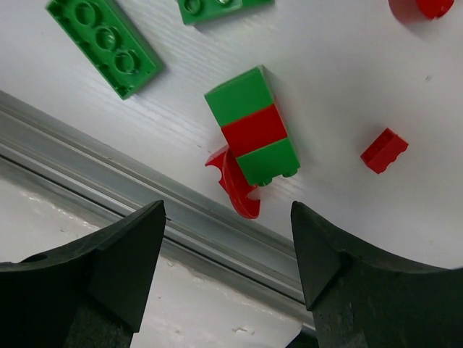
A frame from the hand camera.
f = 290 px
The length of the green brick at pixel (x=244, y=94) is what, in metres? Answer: Roughly 0.032m.
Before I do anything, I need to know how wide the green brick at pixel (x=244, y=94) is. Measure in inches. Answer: Roughly 0.8in.
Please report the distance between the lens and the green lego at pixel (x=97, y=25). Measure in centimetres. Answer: Roughly 16.1cm.
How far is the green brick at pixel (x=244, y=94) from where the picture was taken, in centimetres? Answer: Roughly 14.5cm.
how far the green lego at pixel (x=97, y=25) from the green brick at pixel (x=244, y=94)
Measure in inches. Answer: Roughly 3.8in.
